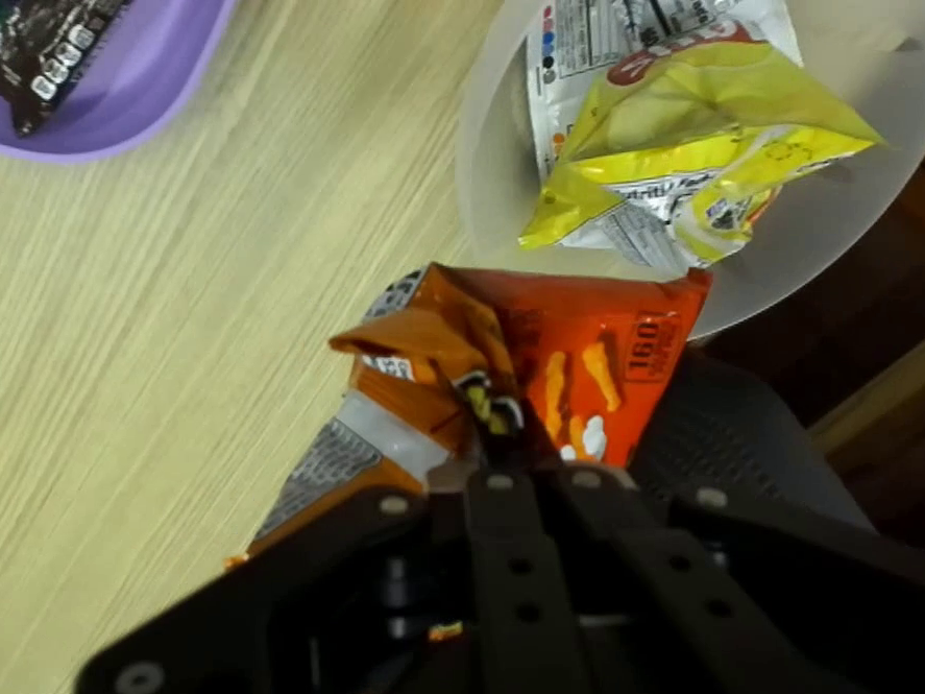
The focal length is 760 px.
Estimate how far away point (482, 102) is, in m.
0.273
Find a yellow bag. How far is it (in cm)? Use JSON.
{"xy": [709, 121], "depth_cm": 25.2}
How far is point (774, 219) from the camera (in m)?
0.371
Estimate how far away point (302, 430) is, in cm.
48.2
